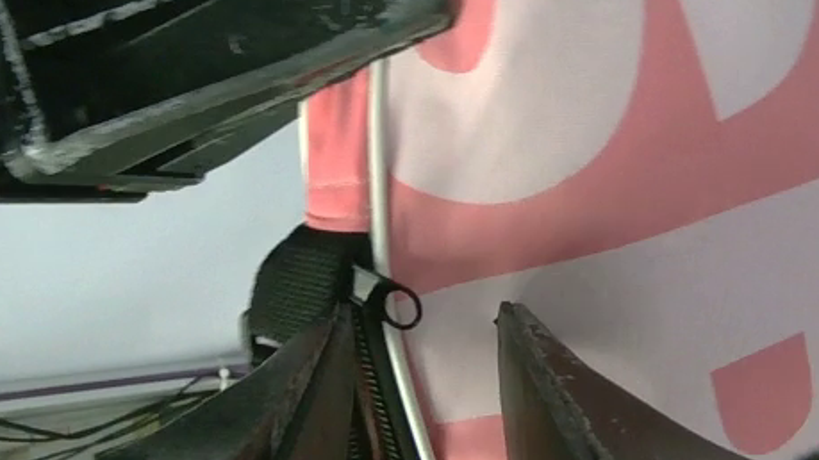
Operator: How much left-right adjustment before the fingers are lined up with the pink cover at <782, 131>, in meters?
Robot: My estimate is 0.083m to the right.
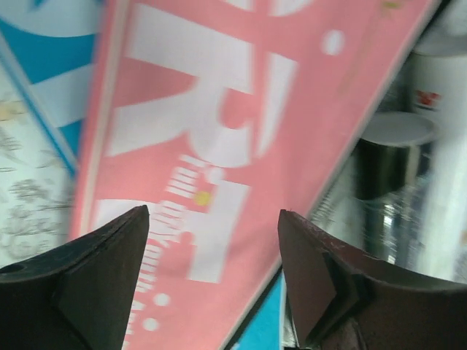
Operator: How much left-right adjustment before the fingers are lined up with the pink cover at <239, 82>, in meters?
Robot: My estimate is 0.016m to the right.
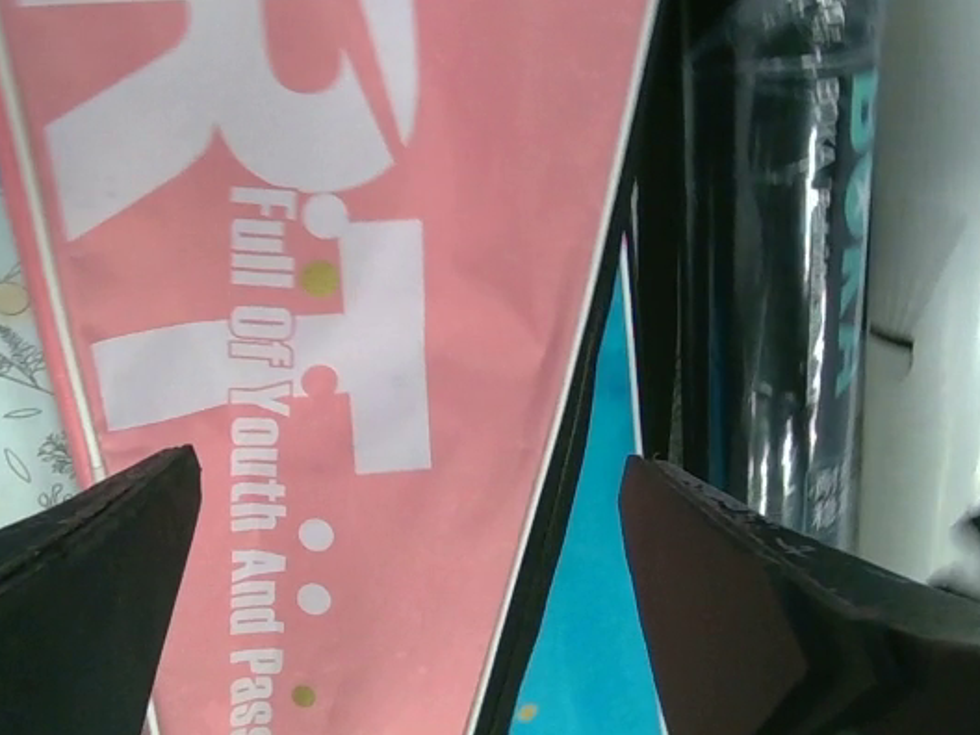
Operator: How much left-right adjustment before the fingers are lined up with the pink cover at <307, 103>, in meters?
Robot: My estimate is 0.029m to the left.
